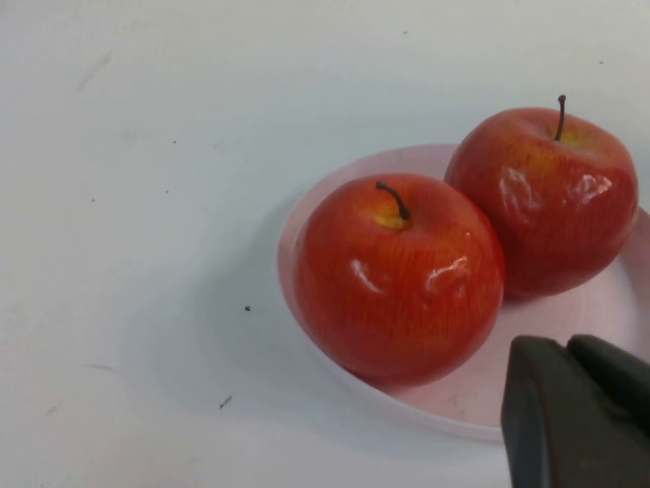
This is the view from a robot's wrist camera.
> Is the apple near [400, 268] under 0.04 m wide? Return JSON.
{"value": false}
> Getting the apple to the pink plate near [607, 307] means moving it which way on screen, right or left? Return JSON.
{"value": "right"}
